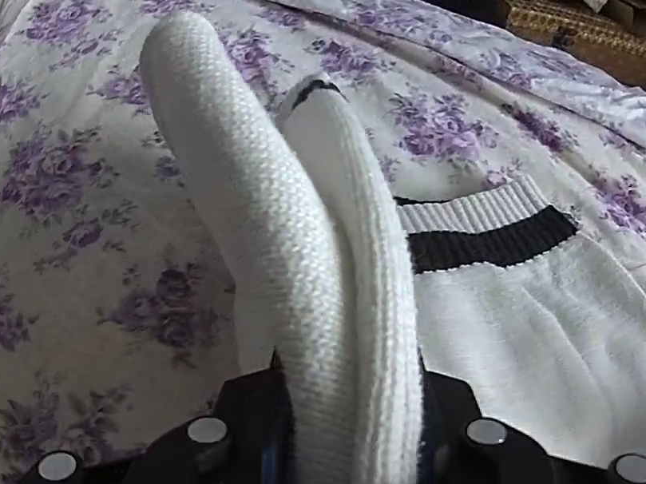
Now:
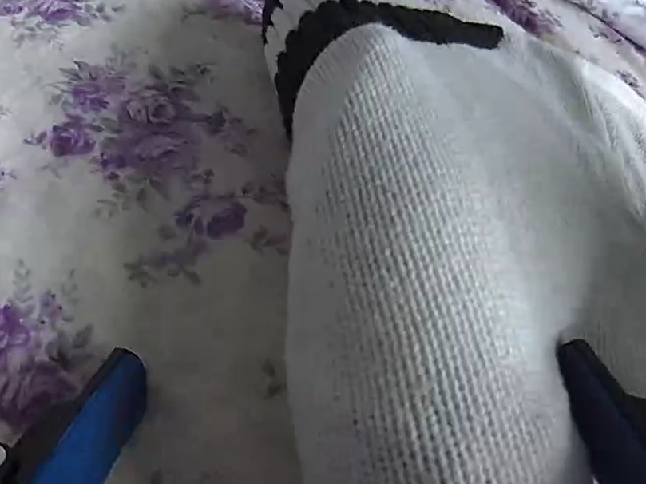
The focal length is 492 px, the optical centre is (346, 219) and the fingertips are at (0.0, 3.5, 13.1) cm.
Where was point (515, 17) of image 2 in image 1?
[543, 139]
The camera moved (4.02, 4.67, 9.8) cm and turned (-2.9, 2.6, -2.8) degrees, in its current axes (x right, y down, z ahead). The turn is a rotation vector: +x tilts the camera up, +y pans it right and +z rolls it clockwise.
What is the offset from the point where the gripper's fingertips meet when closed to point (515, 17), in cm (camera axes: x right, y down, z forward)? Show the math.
Match in image 1: (543, 139)
Lens distortion: too large to triangulate
Estimated depth ≈ 26.0 cm
Right of the camera ≈ 10.0 cm
Down from the camera ≈ -11.9 cm
Offset = (right, down, depth) − fingertips = (10.0, -11.9, 26.0) − (0.0, 3.5, 13.1) = (10.0, -15.4, 12.9) cm
Between the fingers? no
